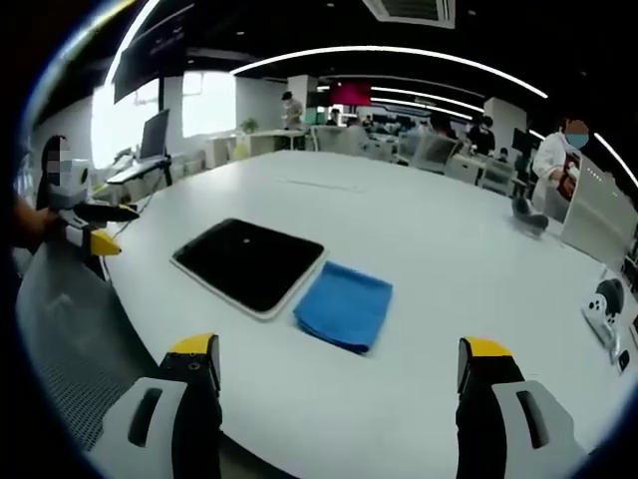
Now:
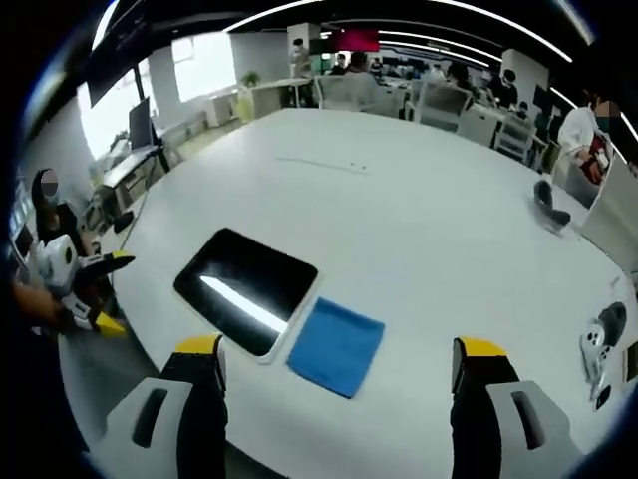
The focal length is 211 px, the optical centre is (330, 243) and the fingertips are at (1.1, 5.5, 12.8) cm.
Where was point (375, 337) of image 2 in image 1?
[385, 296]
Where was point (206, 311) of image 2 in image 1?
[206, 275]
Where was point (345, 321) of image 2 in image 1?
[354, 282]
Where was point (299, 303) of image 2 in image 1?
[305, 271]
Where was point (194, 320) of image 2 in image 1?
[192, 284]
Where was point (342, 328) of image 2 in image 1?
[351, 288]
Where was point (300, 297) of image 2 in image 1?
[306, 267]
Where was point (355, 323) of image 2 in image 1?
[365, 284]
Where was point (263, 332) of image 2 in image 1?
[268, 291]
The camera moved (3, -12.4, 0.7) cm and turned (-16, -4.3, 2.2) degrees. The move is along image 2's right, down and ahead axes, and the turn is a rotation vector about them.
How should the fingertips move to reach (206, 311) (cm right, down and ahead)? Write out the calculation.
Match in image 1: (206, 275)
Lens distortion: too large to triangulate
Estimated depth ≈ 26.3 cm
Right of the camera ≈ -18.6 cm
Down from the camera ≈ 10.3 cm
Offset = (right, down, depth) - fingertips = (-18.6, 10.3, 26.3) - (1.1, 5.5, 12.8) = (-19.7, 4.8, 13.5) cm
Between the fingers? no
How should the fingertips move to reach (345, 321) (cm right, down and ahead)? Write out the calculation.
Match in image 1: (354, 282)
Lens distortion: small
Corrected for the turn = (354, 282) rotated by (16, 4.3, -2.2) degrees = (370, 221)
Parallax in y = 221 - 321 = -100 px
Pixels from centre = 221 - 243 = -22 px
Depth = (focal length * move down - pixels from centre * move ahead) / parallax = (211 * (-12.4) - (-22) * 0.7) / (-100) = (-2616.4 - (-15.4)) / (-100) = -2601 / (-100) = 26.0 cm
Right of the camera ≈ 1.9 cm
Down from the camera ≈ 10.2 cm
Offset = (right, down, depth) - fingertips = (1.9, 10.2, 26.0) - (1.1, 5.5, 12.8) = (0.8, 4.7, 13.2) cm
Between the fingers? no
